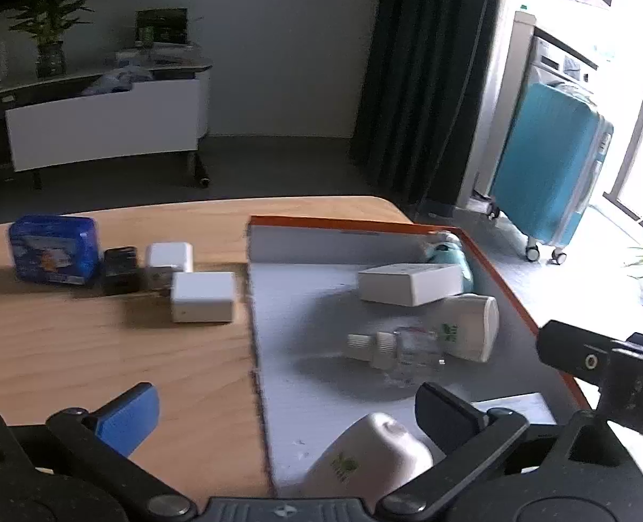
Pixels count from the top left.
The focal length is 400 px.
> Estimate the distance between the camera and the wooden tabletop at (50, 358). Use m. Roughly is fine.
0.22
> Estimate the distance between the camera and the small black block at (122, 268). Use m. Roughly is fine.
0.29
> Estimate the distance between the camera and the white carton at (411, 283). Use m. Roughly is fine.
0.27
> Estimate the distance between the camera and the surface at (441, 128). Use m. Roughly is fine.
1.11
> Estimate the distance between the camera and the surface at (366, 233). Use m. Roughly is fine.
0.36
